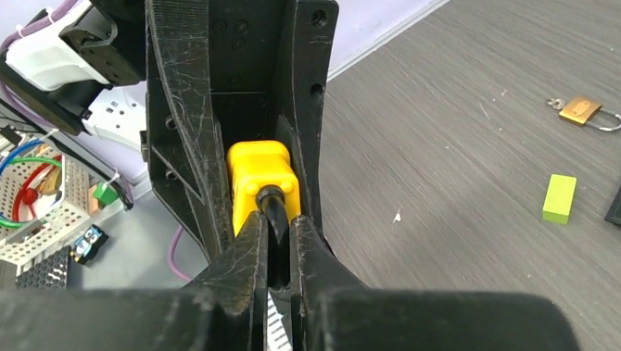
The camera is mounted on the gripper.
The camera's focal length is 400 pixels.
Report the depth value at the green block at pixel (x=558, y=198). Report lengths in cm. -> About 45.9 centimetres from the camera.
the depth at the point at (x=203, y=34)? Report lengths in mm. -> Somewhere near 153 millimetres.
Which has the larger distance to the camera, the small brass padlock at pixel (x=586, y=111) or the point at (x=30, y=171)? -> Probably the point at (x=30, y=171).
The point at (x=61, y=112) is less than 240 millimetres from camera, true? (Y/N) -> N.
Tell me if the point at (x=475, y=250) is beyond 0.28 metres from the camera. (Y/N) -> Y.
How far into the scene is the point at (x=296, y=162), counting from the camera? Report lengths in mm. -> 177 millimetres from the camera.
